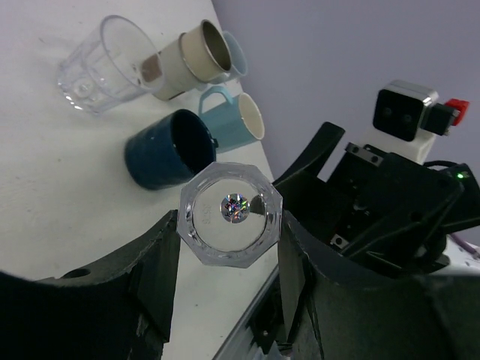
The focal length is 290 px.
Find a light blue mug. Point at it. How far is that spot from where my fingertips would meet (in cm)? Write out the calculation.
Where the fingertips would meet: at (228, 230), depth ≈ 14.8 cm
Light blue mug: at (234, 123), depth ≈ 45.7 cm
Ahead = object depth − fingertip depth = 45.7 − 14.8 = 30.9 cm
Right of the fingertips ≈ -0.8 cm
Down from the fingertips ≈ -11.6 cm
Distance = √(ahead² + right² + down²) = √(30.9² + (-0.8)² + (-11.6)²) = 33.0 cm
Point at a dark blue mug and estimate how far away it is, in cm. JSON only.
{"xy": [174, 149], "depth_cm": 32.7}
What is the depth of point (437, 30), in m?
0.634
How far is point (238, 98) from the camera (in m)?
0.458
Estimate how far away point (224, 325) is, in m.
0.447
